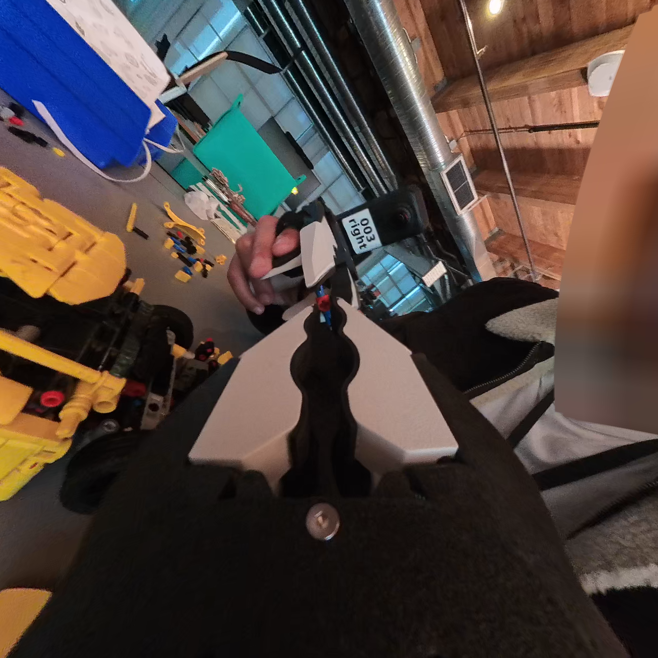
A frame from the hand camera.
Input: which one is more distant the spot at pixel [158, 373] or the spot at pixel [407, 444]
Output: The spot at pixel [158, 373].
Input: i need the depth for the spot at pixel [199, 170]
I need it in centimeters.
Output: 101.7 centimetres.
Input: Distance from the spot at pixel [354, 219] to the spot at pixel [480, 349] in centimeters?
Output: 23.7 centimetres.
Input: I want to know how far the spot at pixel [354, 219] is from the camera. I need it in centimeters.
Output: 27.4 centimetres.
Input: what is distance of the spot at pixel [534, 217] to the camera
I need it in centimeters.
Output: 380.8 centimetres.
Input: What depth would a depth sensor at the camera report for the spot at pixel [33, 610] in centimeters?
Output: 8.6 centimetres.
